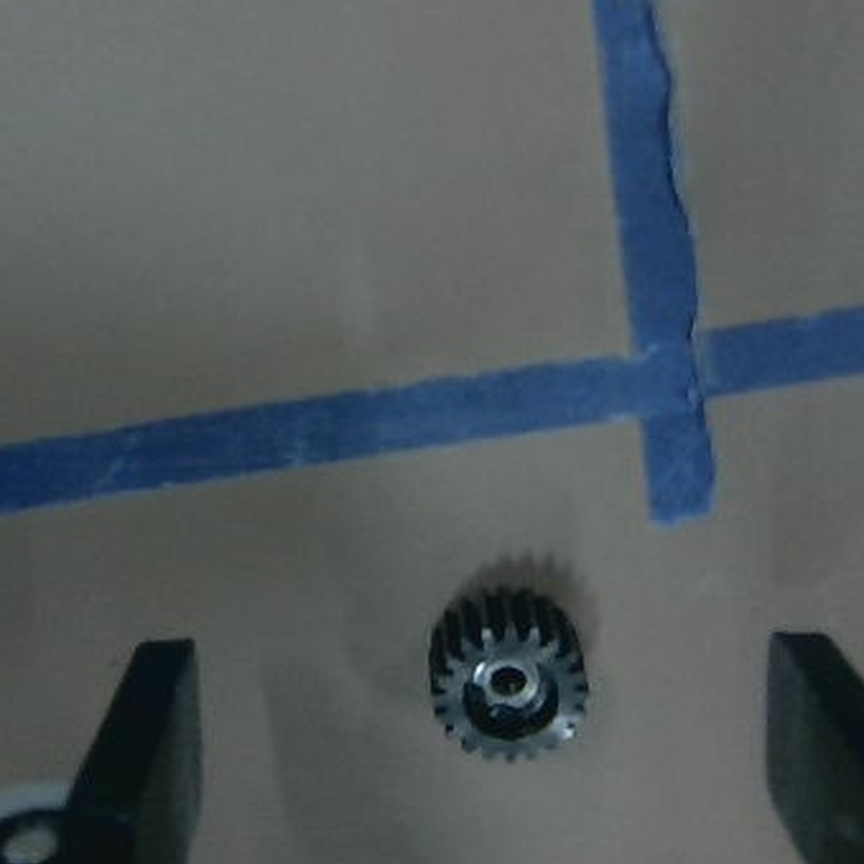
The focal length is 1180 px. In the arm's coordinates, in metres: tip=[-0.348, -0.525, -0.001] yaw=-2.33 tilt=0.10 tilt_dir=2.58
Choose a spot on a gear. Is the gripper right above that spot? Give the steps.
Gear: at (508, 661)
Where the gripper would land: (474, 661)
Gap right in the picture ~ 0.004 m
Gap up in the picture ~ 0.000 m
Picture right, in the arm's axes = (cos(yaw), sin(yaw)) = (cos(-2.33), sin(-2.33)) = (-0.688, -0.725)
Picture up, in the arm's axes = (-sin(yaw), cos(yaw)) = (0.725, -0.688)
Move = gap right * picture right + gap up * picture up = 0.004 * (-0.688, -0.725) + 0.000 * (0.725, -0.688) = (-0.003, -0.003) m
Target = tip + move = (-0.348, -0.525) + (-0.003, -0.003) = (-0.351, -0.528) m
Distance to move = sqrt((-0.003)**2 + (-0.003)**2) = 0.004 m
Lined up (within 0.02 m)? 0.004 < 0.02, so yes
